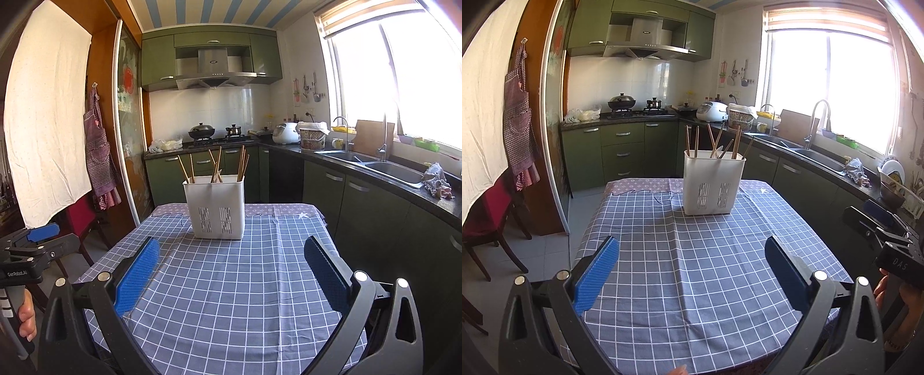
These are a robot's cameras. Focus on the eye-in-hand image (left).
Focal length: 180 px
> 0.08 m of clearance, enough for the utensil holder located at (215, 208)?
No.
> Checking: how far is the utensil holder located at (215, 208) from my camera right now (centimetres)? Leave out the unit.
42.1
